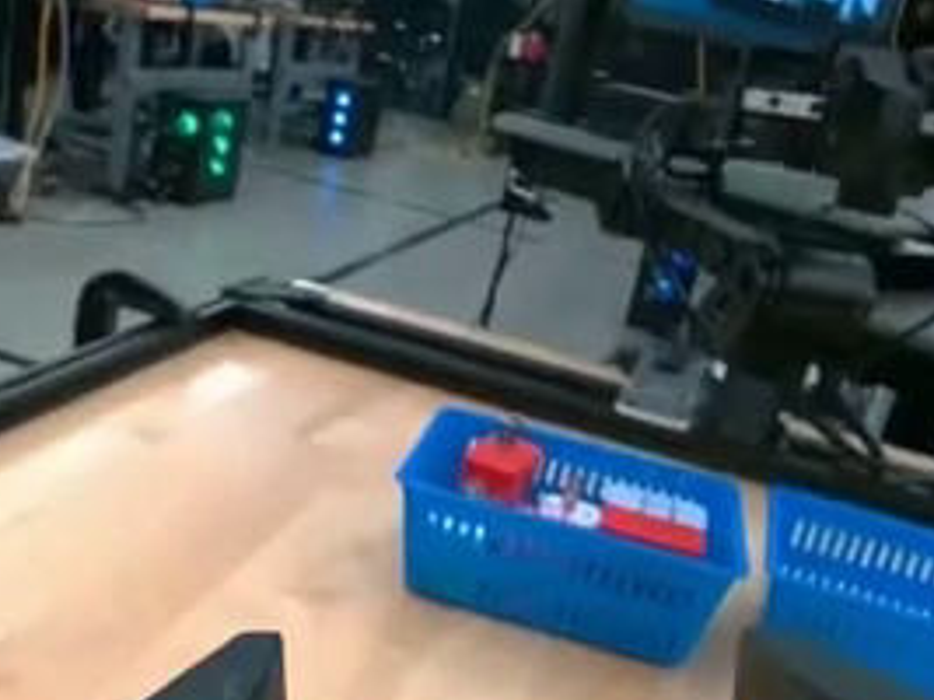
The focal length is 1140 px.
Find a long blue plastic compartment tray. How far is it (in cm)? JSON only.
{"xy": [505, 561], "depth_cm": 48.8}
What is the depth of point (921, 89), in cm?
54.4
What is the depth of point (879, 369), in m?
0.999
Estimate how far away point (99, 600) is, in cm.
45.4
